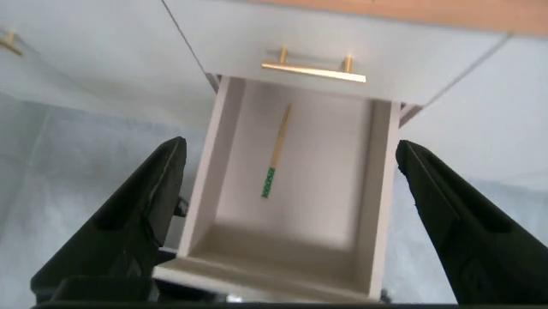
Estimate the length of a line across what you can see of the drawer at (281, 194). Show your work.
Real span ≈ 36.8 cm
Opposite edges: (196, 180), (388, 212)
Span in the image = √((388 − 196)² + (212 − 180)²) = 195 px
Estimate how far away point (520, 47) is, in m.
0.29
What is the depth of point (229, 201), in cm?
65.5
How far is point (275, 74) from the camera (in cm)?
44.7
